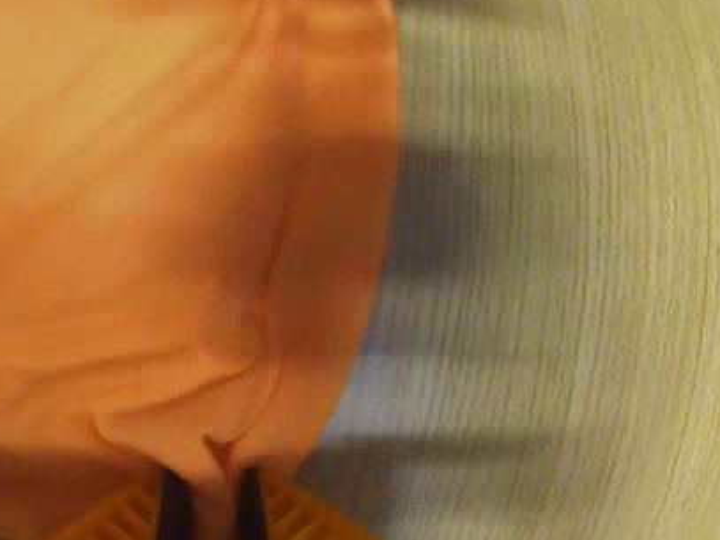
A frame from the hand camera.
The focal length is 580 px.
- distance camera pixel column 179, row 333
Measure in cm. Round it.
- 13 centimeters
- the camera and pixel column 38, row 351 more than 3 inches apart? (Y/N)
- Y
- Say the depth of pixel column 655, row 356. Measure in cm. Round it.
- 15 centimeters
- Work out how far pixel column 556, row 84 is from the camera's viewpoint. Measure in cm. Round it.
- 15 centimeters
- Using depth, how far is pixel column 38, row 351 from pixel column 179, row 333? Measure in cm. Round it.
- 4 centimeters
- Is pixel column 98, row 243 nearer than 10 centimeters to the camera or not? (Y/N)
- N
